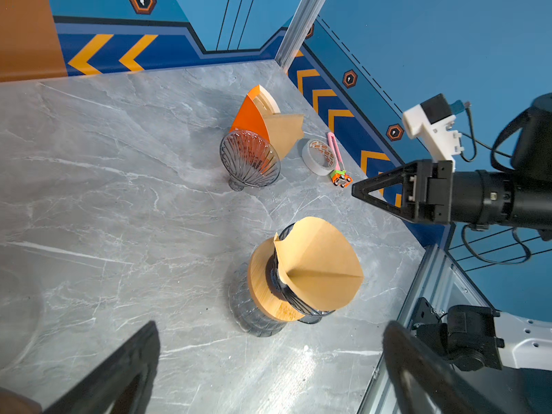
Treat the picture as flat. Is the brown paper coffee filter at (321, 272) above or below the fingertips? above
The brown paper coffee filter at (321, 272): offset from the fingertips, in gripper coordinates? right: 6.2 centimeters, down: 11.0 centimeters, forward: 15.5 centimeters
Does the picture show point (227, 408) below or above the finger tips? below
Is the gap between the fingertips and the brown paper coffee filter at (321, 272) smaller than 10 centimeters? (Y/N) N
